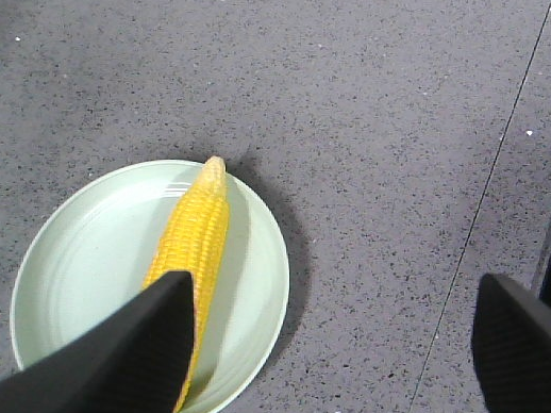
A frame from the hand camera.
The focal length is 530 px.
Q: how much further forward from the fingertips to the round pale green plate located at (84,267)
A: 24.7 centimetres.
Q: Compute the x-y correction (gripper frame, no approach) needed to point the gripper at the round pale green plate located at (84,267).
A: 18.8 centimetres to the left / 13.5 centimetres down.
